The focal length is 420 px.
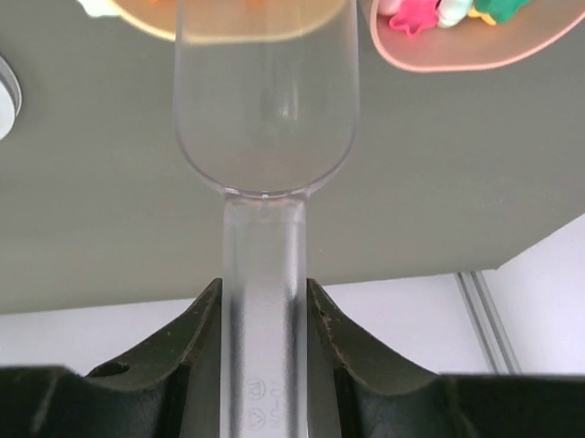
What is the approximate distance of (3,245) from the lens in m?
0.34

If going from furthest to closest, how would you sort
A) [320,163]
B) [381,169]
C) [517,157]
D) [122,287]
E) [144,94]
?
1. [122,287]
2. [517,157]
3. [381,169]
4. [144,94]
5. [320,163]

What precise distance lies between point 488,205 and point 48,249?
1.436ft

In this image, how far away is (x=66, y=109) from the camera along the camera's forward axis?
233mm

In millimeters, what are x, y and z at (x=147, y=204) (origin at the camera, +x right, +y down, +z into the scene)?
(-116, -11, 331)

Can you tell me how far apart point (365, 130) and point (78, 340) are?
0.47 meters

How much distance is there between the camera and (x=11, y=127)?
0.22 m

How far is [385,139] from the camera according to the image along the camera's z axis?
0.32m

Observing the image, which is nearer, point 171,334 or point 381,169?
point 171,334

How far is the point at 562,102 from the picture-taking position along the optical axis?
31.3 cm

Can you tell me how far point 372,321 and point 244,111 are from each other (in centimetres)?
57.3

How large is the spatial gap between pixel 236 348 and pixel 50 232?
0.957ft

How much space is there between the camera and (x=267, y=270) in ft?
0.39

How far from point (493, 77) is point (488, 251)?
373 mm

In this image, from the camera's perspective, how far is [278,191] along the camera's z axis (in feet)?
0.37

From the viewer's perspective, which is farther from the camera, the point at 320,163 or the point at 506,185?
the point at 506,185

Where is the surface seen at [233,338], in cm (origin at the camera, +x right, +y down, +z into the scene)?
(-1.7, 3.4, 11.9)

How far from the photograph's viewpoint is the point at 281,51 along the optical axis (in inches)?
4.23

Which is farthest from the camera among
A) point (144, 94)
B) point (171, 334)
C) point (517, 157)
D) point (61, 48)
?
point (517, 157)

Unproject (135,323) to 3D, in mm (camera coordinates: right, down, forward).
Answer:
(-215, 142, 560)

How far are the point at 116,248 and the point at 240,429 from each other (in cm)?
31.3

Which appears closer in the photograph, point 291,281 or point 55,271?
point 291,281

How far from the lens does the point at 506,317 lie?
659 mm
